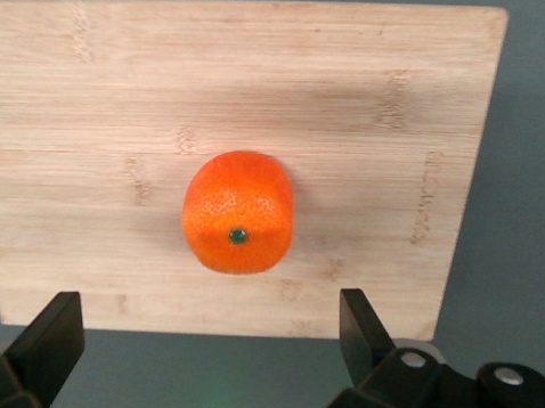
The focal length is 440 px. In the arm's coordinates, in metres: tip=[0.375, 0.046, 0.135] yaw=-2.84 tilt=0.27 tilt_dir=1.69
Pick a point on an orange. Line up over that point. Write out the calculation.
Orange: at (238, 198)
Spot straight below the gripper: (227, 219)
Error right in the image ≈ 0.006 m
Error up in the image ≈ 0.010 m
Image right, in the arm's axes = (cos(yaw), sin(yaw)) = (cos(-2.84), sin(-2.84)) = (-0.955, -0.297)
Image up, in the arm's axes = (-sin(yaw), cos(yaw)) = (0.297, -0.955)
Move = error right × image right + error up × image up = 0.006 × (-0.955, -0.297) + 0.010 × (0.297, -0.955) = (-0.003, -0.011) m
New position = tip + move = (0.375, 0.046) + (-0.003, -0.011) = (0.372, 0.035) m
Distance to move = √((-0.003)² + (-0.011)²) = 0.011 m
Already lined up (within 0.02 m)? 0.011 < 0.02, so yes
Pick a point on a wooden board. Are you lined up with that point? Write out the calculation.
Wooden board: at (91, 104)
Spot straight below the gripper: (227, 219)
Error right in the image ≈ -0.086 m
Error up in the image ≈ 0.051 m
Image right, in the arm's axes = (cos(yaw), sin(yaw)) = (cos(-2.84), sin(-2.84)) = (-0.955, -0.297)
Image up, in the arm's axes = (-sin(yaw), cos(yaw)) = (0.297, -0.955)
Move = error right × image right + error up × image up = -0.086 × (-0.955, -0.297) + 0.051 × (0.297, -0.955) = (0.097, -0.023) m
New position = tip + move = (0.375, 0.046) + (0.097, -0.023) = (0.472, 0.023) m
Distance to move = √(0.097² + (-0.023)²) = 0.100 m
Lined up (within 0.02 m)? 0.100 ≥ 0.02, so no
